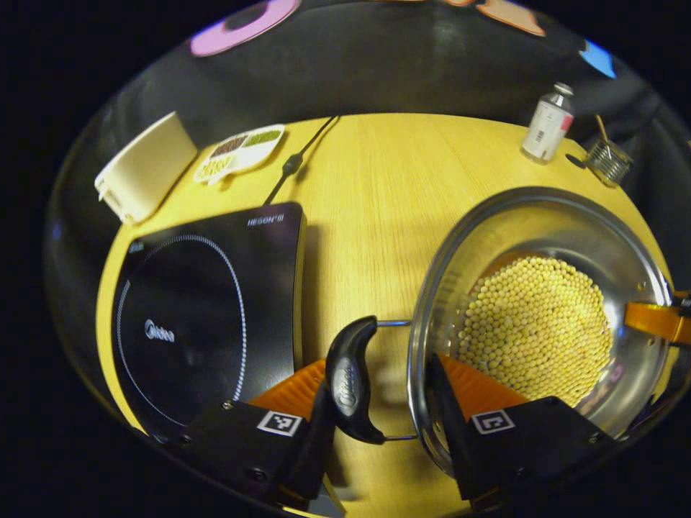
> Give an estimate of the distance between the glossy induction cooktop at 206,309 and the surface at 458,205.
The distance of the glossy induction cooktop at 206,309 from the surface at 458,205 is about 0.257 m.
> From this vantage point, how far off is the glossy induction cooktop at 206,309?
The estimated depth of the glossy induction cooktop at 206,309 from the camera is 0.146 m.
> distance camera the surface at 356,361
The surface at 356,361 has a depth from the camera of 0.104 m.
> The surface at 446,187 and the surface at 410,93: which is further from the camera?
Checking the surface at 446,187 against the surface at 410,93, the farther from the camera turns out to be the surface at 410,93.
> between the surface at 458,205 and the surface at 381,106 which is further from camera
Of the surface at 458,205 and the surface at 381,106, the one farther from the camera is the surface at 381,106.
